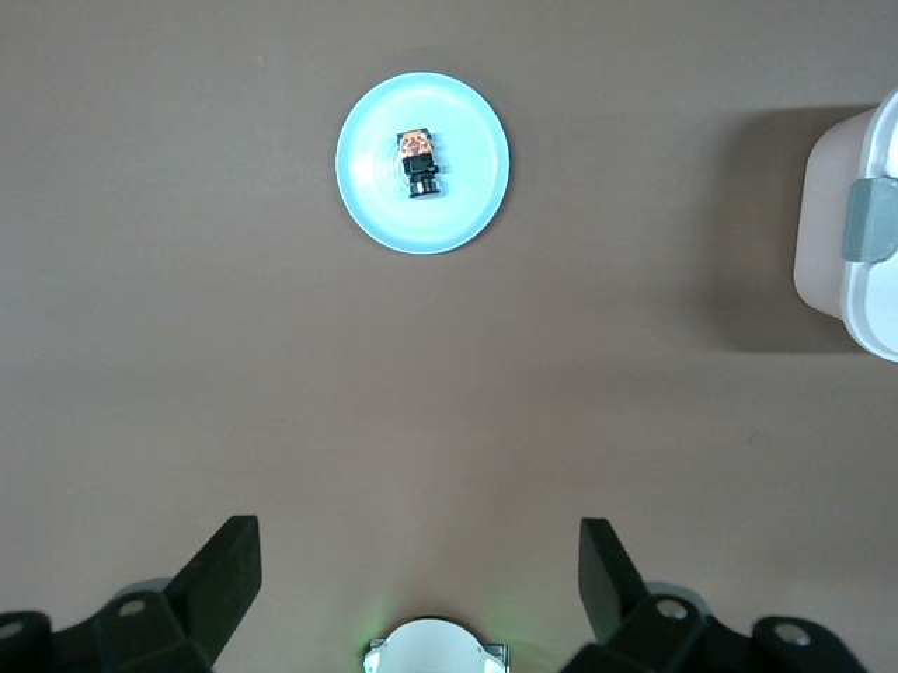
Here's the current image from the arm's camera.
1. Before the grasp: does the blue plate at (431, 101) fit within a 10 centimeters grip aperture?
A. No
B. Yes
A. No
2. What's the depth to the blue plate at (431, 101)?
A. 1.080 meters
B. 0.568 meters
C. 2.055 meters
B. 0.568 meters
